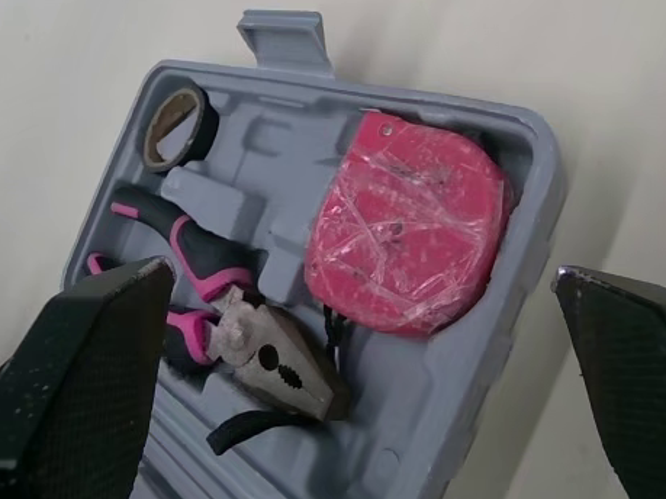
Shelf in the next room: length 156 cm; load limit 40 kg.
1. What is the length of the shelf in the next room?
The shelf in the next room is 156 cm long.
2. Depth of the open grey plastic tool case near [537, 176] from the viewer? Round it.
13 centimetres
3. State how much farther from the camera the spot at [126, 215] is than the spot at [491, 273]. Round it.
11 centimetres
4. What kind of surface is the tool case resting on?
It is resting on a plain, pale, smooth-looking surface.
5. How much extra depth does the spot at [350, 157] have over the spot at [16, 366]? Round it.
11 centimetres
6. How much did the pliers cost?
I can't tell what the pliers cost from the photo.
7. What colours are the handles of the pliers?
Black and pink.
